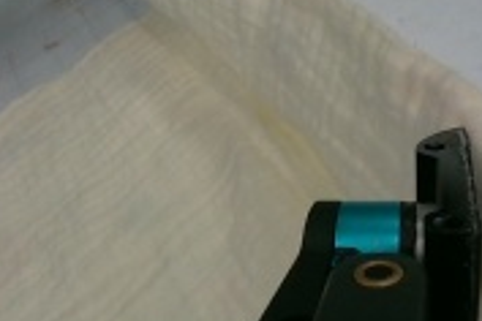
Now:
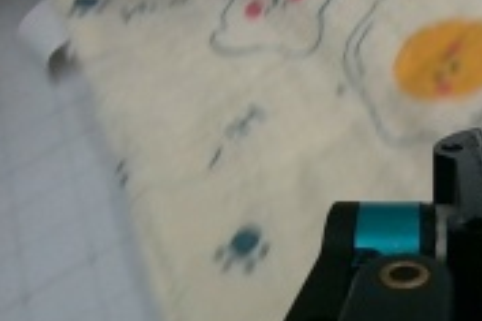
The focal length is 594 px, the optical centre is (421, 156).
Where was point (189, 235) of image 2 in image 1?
out of view
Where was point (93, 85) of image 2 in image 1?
out of view
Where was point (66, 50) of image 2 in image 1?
out of view
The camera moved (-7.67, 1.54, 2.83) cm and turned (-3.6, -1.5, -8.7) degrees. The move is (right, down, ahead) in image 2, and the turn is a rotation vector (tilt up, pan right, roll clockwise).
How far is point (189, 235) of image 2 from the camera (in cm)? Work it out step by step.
Same point in image 1: out of view, so can't triangulate
Depth: about 18.8 cm
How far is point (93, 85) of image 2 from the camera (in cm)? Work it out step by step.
Same point in image 1: out of view, so can't triangulate
Depth: about 24.1 cm
